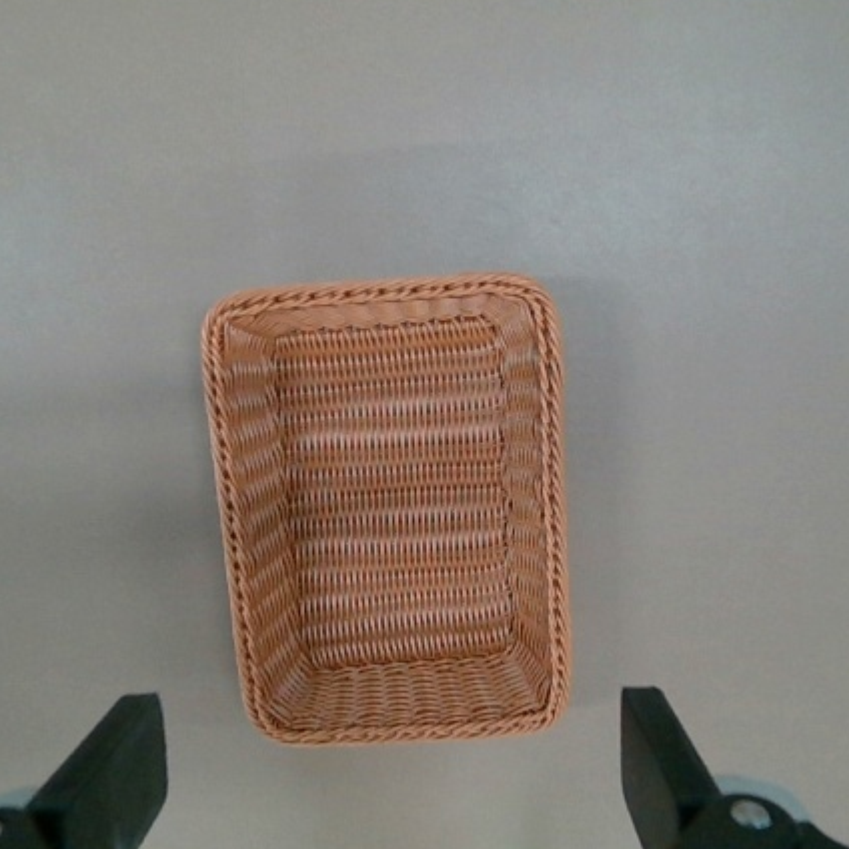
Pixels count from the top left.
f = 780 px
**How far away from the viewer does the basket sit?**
Roughly 0.589 metres.

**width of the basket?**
Around 0.240 metres, I'd say.

